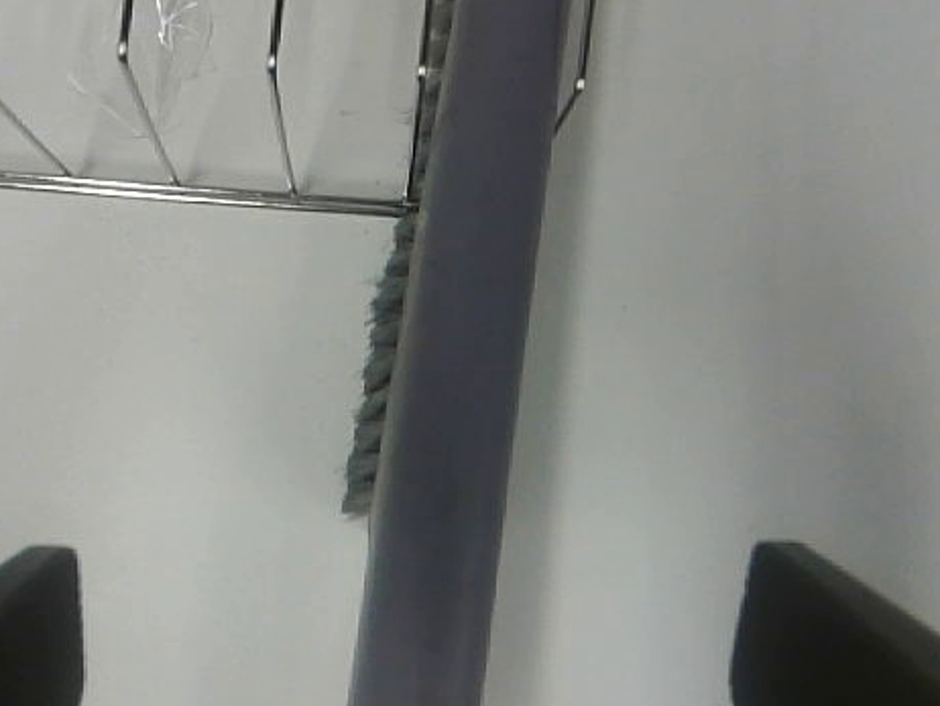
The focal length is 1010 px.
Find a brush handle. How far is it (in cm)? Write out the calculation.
Location: (438, 509)
Edges: (394, 379), (517, 395)
Span in pixels = sqrt((517 - 394)^2 + (395 - 379)^2) = 124 px
Real span: about 3.2 cm
Depth = focal length * real span / span in pixels = 1010 * 3.2 / 124 = 26.1 cm
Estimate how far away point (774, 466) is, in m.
0.349
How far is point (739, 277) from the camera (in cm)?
35.5
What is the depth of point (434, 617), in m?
0.237
